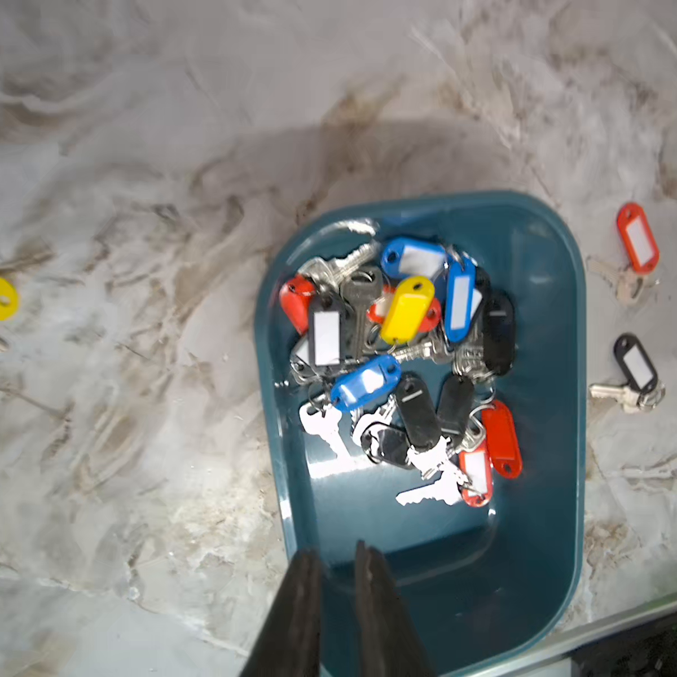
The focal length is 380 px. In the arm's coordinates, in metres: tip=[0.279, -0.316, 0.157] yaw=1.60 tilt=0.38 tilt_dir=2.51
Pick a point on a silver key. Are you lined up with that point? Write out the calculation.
Silver key: pixel (319, 419)
Where the gripper would land: (287, 404)
Offset right in the picture ≈ 0.021 m
Offset up in the picture ≈ -0.014 m
Picture right, in the arm's axes = (cos(yaw), sin(yaw)) = (cos(1.60), sin(1.60)) = (-0.029, 1.000)
Picture up, in the arm's axes = (-sin(yaw), cos(yaw)) = (-1.000, -0.029)
Move = offset right × picture right + offset up × picture up = 0.021 × (-0.029, 1.000) + (-0.014) × (-1.000, -0.029) = (0.013, 0.021) m
Goal = tip + move = (0.279, -0.316) + (0.013, 0.021) = (0.292, -0.295) m
Length of the move = √(0.013² + 0.021²) = 0.025 m
Lined up (within 0.02 m)? 0.025 ≥ 0.02, so no
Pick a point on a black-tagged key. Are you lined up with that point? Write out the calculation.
Black-tagged key: pixel (412, 393)
Where the gripper would land: (287, 404)
Offset right in the picture ≈ 0.081 m
Offset up in the picture ≈ 0.000 m
Picture right, in the arm's axes = (cos(yaw), sin(yaw)) = (cos(1.60), sin(1.60)) = (-0.029, 1.000)
Picture up, in the arm's axes = (-sin(yaw), cos(yaw)) = (-1.000, -0.029)
Move = offset right × picture right + offset up × picture up = 0.081 × (-0.029, 1.000) + 0.000 × (-1.000, -0.029) = (-0.002, 0.081) m
Goal = tip + move = (0.279, -0.316) + (-0.002, 0.081) = (0.277, -0.235) m
Length of the move = √((-0.002)² + 0.081²) = 0.081 m
Lined up (within 0.02 m)? 0.081 ≥ 0.02, so no
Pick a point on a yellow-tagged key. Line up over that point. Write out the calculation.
Yellow-tagged key: pixel (412, 297)
Where the gripper would land: (287, 404)
Offset right in the picture ≈ 0.072 m
Offset up in the picture ≈ 0.057 m
Picture right, in the arm's axes = (cos(yaw), sin(yaw)) = (cos(1.60), sin(1.60)) = (-0.029, 1.000)
Picture up, in the arm's axes = (-sin(yaw), cos(yaw)) = (-1.000, -0.029)
Move = offset right × picture right + offset up × picture up = 0.072 × (-0.029, 1.000) + 0.057 × (-1.000, -0.029) = (-0.059, 0.070) m
Goal = tip + move = (0.279, -0.316) + (-0.059, 0.070) = (0.220, -0.246) m
Length of the move = √((-0.059)² + 0.070²) = 0.092 m
Already lined up (within 0.02 m)? 0.092 ≥ 0.02, so no
